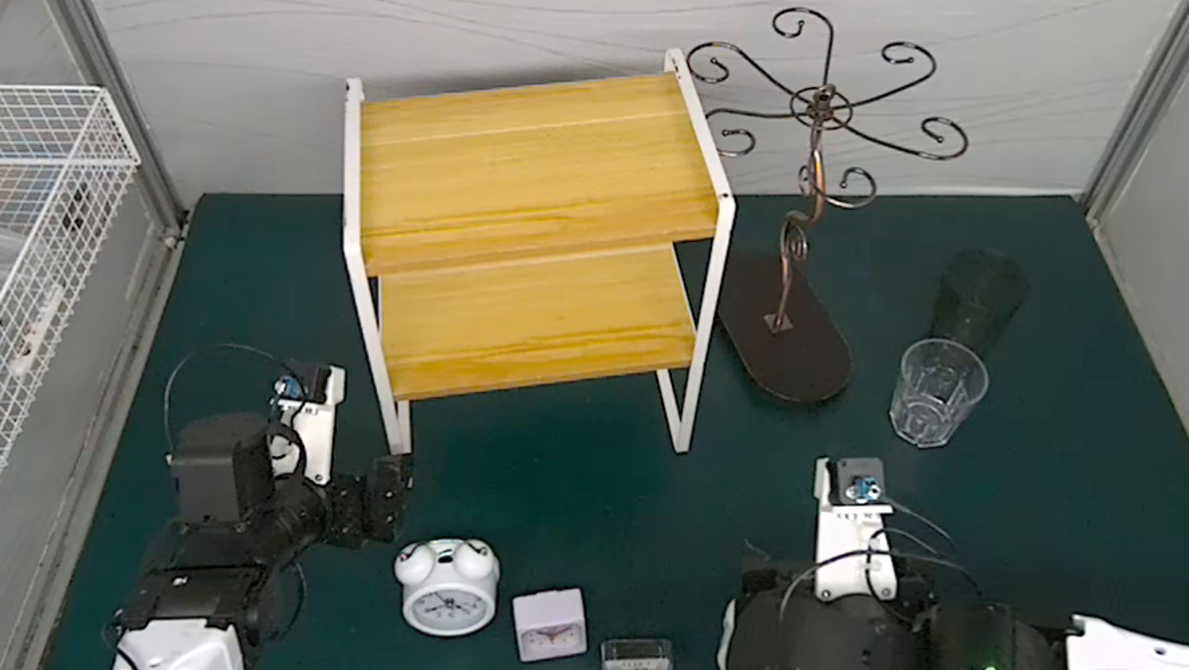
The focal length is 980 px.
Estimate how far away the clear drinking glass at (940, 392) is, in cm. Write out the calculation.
Edges: (929, 446), (950, 339)
True span ≈ 11.3 cm
Apparent span = √((950 − 929)² + (446 − 339)²) = 109 px
Distance from the camera = focal length × true span ÷ apparent span = 980 × 11.3 ÷ 109 = 101.6 cm
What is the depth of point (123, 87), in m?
1.100
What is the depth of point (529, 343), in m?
0.896
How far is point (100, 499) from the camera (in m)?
0.979
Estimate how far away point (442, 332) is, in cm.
91.2
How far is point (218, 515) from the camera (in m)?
0.637
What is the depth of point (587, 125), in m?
0.835
